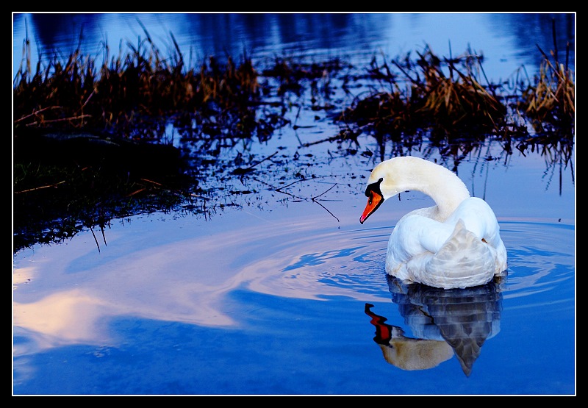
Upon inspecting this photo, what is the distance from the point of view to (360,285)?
5621 millimetres

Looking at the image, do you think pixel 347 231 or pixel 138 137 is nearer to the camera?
pixel 347 231

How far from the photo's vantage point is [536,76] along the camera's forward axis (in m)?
12.8

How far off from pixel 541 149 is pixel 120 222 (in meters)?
4.67

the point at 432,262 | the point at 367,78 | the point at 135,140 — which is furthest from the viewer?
the point at 367,78

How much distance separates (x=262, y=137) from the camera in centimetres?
1072

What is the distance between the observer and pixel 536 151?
9.39 meters

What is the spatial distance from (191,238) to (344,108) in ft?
17.0

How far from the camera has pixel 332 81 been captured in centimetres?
1454

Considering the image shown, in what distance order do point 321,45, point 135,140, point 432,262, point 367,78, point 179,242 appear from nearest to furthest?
point 432,262 → point 179,242 → point 135,140 → point 367,78 → point 321,45

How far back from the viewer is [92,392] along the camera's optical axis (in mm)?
4293

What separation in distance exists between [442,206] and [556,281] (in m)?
0.98

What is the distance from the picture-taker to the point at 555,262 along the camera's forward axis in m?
5.89

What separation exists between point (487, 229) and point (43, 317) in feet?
9.03

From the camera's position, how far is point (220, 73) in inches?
547

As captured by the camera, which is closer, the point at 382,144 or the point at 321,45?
the point at 382,144

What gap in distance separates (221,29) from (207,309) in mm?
15657

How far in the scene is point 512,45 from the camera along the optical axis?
56.4 feet

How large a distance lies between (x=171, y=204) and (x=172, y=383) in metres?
3.69

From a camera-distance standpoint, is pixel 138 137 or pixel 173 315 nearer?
pixel 173 315

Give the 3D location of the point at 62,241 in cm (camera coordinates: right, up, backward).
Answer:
(-180, -29, -687)

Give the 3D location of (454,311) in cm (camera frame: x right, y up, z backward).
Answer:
(93, -62, -509)

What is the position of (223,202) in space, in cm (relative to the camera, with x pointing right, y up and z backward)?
(-62, 1, -783)
